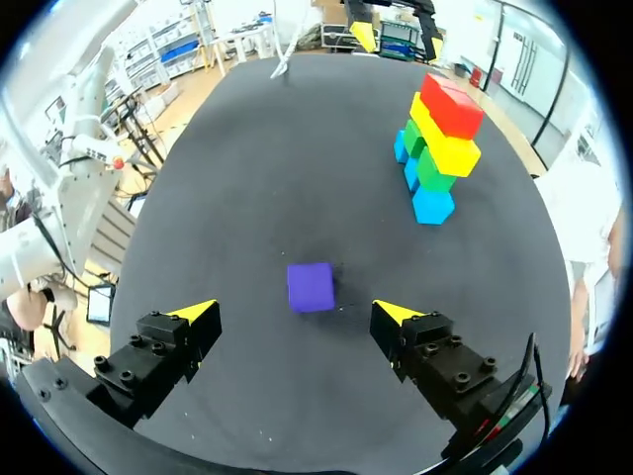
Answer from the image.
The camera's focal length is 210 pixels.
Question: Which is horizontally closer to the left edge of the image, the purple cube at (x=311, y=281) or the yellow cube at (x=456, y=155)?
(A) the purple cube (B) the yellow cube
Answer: A

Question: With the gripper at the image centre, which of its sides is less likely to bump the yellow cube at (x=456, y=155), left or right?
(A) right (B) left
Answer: B

